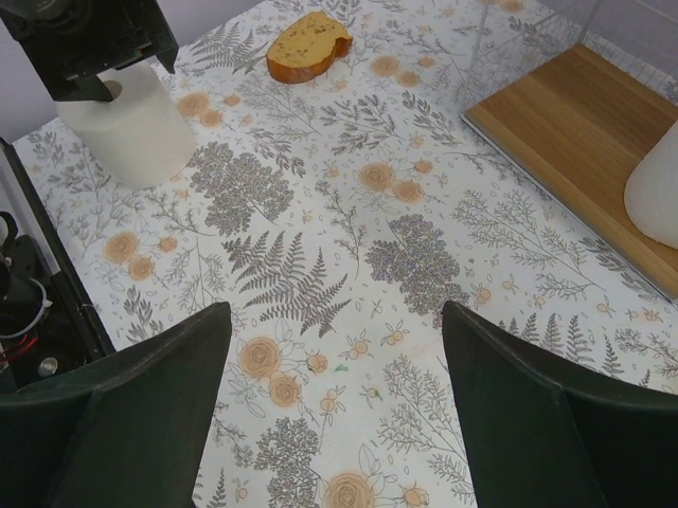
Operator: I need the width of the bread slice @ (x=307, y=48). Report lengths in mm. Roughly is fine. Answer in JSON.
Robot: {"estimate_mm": 117}
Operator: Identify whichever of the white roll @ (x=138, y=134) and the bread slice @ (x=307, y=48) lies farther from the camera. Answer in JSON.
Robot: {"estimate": "bread slice"}
